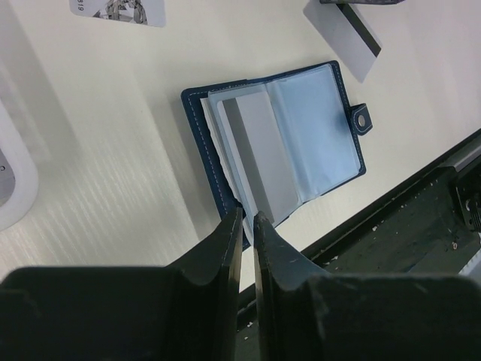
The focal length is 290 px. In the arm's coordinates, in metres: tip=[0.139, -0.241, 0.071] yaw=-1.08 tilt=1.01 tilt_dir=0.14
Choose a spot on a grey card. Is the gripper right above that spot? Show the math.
Grey card: at (134, 11)
Where the gripper would land: (205, 212)
Error right in the picture: about -0.048 m
Error up in the picture: about 0.126 m
Picture right, in the arm's axes = (cos(yaw), sin(yaw)) = (cos(-1.08), sin(-1.08)) = (0.471, -0.882)
Picture up, in the arm's axes = (-sin(yaw), cos(yaw)) = (0.882, 0.471)
Move = error right * picture right + error up * picture up = -0.048 * (0.471, -0.882) + 0.126 * (0.882, 0.471) = (0.089, 0.102) m
Goal = tip + move = (0.139, -0.241) + (0.089, 0.102) = (0.228, -0.139) m
Length of the move = sqrt(0.089^2 + 0.102^2) = 0.135 m
Lined up (within 0.02 m)? 0.135 >= 0.02, so no
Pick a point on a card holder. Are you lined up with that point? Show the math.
Card holder: at (288, 127)
Where the gripper would land: (205, 212)
Error right in the picture: about 0.060 m
Error up in the picture: about 0.062 m
Picture right, in the arm's axes = (cos(yaw), sin(yaw)) = (cos(-1.08), sin(-1.08)) = (0.471, -0.882)
Picture up, in the arm's axes = (-sin(yaw), cos(yaw)) = (0.882, 0.471)
Move = error right * picture right + error up * picture up = 0.060 * (0.471, -0.882) + 0.062 * (0.882, 0.471) = (0.083, -0.024) m
Goal = tip + move = (0.139, -0.241) + (0.083, -0.024) = (0.222, -0.265) m
Length of the move = sqrt(0.083^2 + (-0.024)^2) = 0.086 m
Lined up (within 0.02 m)? 0.086 >= 0.02, so no
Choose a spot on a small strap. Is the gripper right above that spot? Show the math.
Small strap: at (361, 122)
Where the gripper would land: (205, 212)
Error right in the picture: about 0.137 m
Error up in the picture: about 0.074 m
Picture right, in the arm's axes = (cos(yaw), sin(yaw)) = (cos(-1.08), sin(-1.08)) = (0.471, -0.882)
Picture up, in the arm's axes = (-sin(yaw), cos(yaw)) = (0.882, 0.471)
Move = error right * picture right + error up * picture up = 0.137 * (0.471, -0.882) + 0.074 * (0.882, 0.471) = (0.130, -0.086) m
Goal = tip + move = (0.139, -0.241) + (0.130, -0.086) = (0.269, -0.327) m
Length of the move = sqrt(0.130^2 + (-0.086)^2) = 0.156 m
Lined up (within 0.02 m)? 0.156 >= 0.02, so no
